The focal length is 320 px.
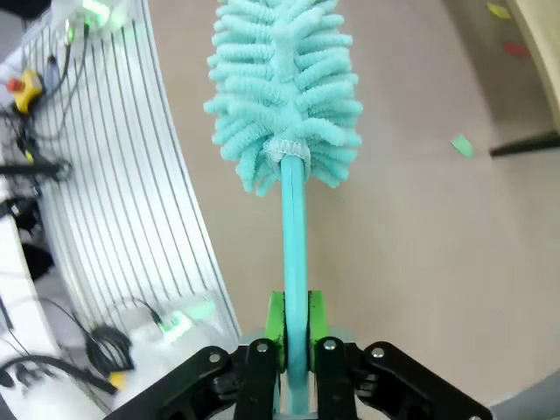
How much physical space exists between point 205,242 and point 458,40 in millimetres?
528

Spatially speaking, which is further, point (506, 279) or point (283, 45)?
point (506, 279)

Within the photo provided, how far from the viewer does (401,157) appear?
0.363 meters

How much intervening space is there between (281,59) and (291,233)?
0.235ft

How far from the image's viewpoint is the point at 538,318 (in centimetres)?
34.9

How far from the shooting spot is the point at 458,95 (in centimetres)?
34.0

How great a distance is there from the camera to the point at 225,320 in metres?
0.564

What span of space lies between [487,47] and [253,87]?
404mm

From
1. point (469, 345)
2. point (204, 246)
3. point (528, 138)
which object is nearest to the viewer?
point (528, 138)

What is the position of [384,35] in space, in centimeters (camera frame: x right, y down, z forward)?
(13.6, -23.5, 34.5)

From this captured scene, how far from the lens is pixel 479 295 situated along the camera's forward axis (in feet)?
1.195

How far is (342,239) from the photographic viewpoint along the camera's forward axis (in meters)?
0.388

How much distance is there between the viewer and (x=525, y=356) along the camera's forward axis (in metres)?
0.358

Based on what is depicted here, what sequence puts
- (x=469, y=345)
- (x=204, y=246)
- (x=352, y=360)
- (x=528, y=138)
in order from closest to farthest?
(x=352, y=360) < (x=528, y=138) < (x=469, y=345) < (x=204, y=246)

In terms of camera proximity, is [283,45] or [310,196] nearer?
[283,45]

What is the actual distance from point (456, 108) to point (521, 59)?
0.150m

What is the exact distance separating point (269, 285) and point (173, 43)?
36.9cm

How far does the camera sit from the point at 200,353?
0.332 ft

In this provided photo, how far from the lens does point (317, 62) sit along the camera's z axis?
122 mm

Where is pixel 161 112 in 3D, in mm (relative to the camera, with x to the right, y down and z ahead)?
(-224, -200, 550)

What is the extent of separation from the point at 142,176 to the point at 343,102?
535 mm

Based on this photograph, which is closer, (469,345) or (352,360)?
(352,360)

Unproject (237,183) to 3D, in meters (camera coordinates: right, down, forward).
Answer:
(-0.053, -0.044, 0.401)
